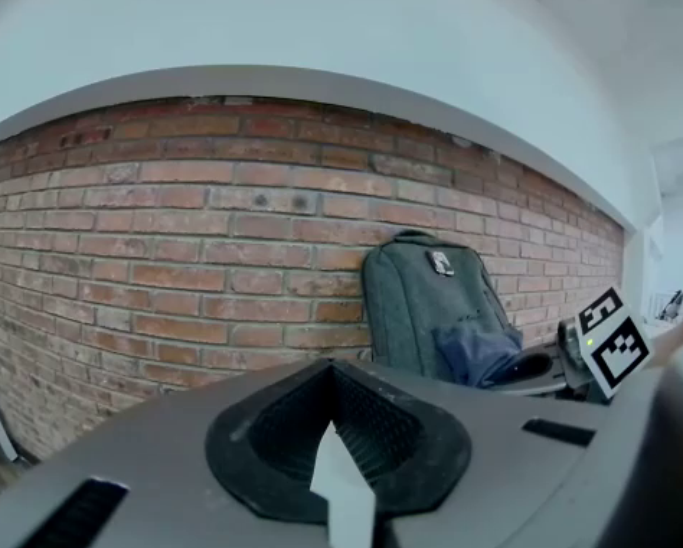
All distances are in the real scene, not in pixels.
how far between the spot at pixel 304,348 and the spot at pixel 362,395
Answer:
About 40.8 centimetres apart.
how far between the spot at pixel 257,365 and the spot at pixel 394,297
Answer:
About 33.2 centimetres apart.
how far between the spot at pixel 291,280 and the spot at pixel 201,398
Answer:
About 38.7 centimetres apart.
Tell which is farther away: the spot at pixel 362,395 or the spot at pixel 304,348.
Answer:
Farther: the spot at pixel 304,348
